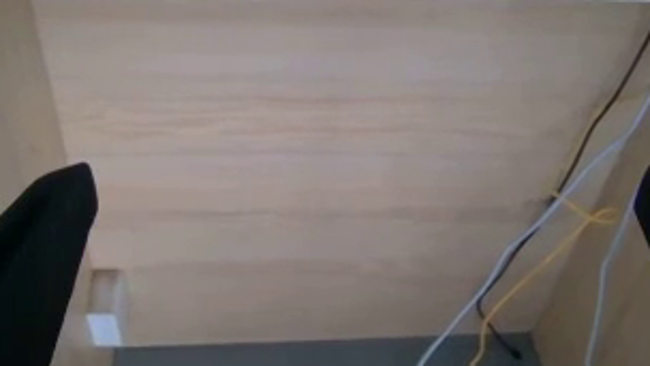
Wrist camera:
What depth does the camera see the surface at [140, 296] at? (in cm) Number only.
118.7

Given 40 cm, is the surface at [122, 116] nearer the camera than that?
Nope

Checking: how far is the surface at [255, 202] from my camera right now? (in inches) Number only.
41.4

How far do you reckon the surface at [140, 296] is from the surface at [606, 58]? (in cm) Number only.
81.5

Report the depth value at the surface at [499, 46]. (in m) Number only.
0.894

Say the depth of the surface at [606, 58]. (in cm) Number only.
91.9

